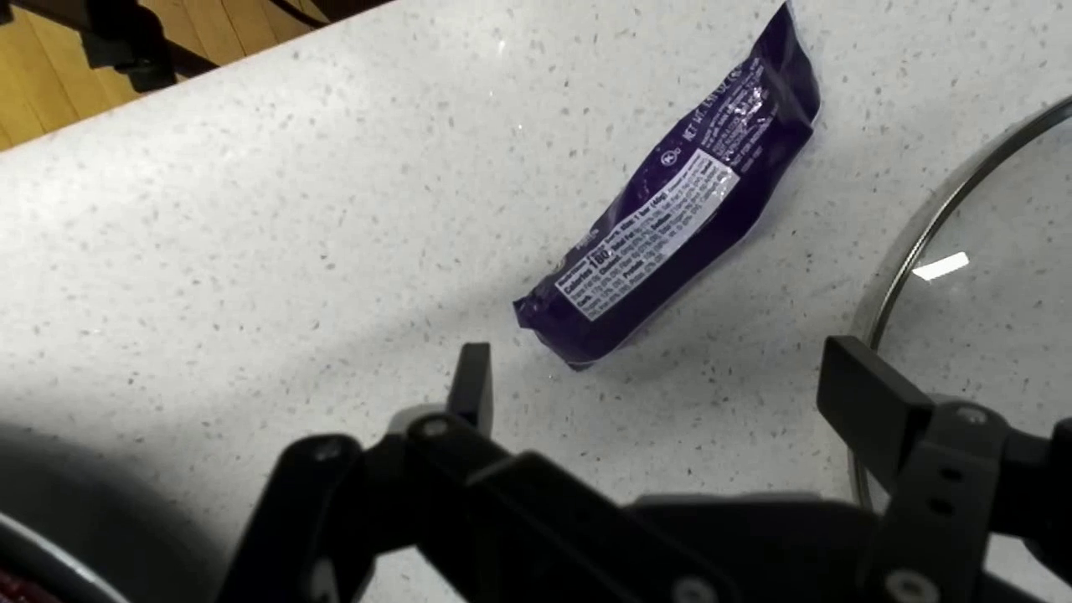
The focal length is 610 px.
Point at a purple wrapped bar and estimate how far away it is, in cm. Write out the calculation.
Position in the image: (673, 205)
Endpoints: (553, 352), (811, 65)
Size in pixels = √((811 − 553)² + (352 − 65)²) = 386 px
Physical size ≈ 14.0 cm
Depth = focal length × physical size / size in pixels = 610 × 14.0 / 386 = 22.1 cm
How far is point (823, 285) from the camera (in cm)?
24.9
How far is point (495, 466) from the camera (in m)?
0.096
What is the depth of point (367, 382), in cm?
24.0
